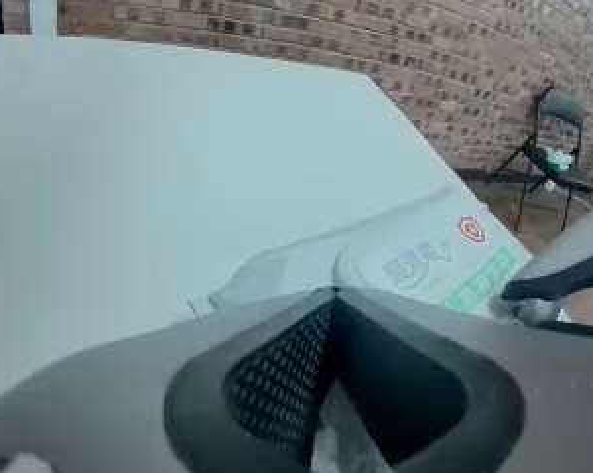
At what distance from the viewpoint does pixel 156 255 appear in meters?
0.199

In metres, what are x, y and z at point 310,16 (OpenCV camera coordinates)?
(0.033, -0.813, 0.910)

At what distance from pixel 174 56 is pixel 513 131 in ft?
6.443

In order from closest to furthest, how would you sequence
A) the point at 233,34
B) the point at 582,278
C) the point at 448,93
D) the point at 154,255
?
the point at 582,278 < the point at 154,255 < the point at 233,34 < the point at 448,93

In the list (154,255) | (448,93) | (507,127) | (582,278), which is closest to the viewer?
(582,278)

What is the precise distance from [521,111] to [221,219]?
6.447 ft

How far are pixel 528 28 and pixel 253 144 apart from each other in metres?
1.679

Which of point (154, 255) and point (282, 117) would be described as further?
point (282, 117)

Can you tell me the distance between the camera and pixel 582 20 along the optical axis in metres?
0.936

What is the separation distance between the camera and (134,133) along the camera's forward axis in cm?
27.0

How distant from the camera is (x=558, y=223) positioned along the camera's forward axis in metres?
1.637

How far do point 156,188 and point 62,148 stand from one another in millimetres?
107

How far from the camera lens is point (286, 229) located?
0.236 metres

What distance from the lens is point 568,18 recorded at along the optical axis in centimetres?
93.2

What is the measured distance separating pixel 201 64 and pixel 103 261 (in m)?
0.347

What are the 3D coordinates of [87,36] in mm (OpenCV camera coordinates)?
(-826, -683, 849)

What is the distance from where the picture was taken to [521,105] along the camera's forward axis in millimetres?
1362

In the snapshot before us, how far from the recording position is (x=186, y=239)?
213mm

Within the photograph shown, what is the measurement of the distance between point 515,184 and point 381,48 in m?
1.559

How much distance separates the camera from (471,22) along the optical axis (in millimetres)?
959

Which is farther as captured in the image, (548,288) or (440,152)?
(440,152)

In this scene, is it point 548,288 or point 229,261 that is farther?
point 229,261

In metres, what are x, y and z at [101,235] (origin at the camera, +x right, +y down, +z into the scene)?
(-0.135, 0.006, 0.197)
